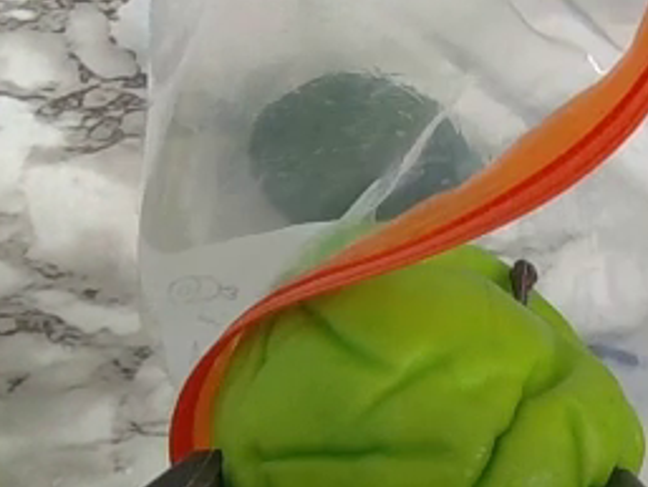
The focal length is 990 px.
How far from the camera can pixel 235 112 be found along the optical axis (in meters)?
0.348

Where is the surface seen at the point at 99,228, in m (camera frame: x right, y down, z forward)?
(-0.071, -0.004, 0.332)

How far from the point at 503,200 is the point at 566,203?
29.7 centimetres

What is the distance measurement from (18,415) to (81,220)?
0.065m

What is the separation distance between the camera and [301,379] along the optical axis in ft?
0.421

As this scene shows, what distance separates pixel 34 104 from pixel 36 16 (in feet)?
0.087

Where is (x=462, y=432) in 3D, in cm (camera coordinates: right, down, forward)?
(1.7, 2.4, 12.2)

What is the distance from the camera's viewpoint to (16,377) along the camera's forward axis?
32.2cm

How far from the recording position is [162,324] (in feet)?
1.117

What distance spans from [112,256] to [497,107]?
16.4cm

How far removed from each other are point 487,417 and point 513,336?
12 mm

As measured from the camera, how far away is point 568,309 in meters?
0.420

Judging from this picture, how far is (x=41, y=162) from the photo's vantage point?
32.5 cm

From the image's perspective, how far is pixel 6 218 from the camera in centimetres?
32.0

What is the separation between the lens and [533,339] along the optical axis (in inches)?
5.11

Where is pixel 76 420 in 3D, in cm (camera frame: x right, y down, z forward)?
(-8.0, 5.8, 33.0)

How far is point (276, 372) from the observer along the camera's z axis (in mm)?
131
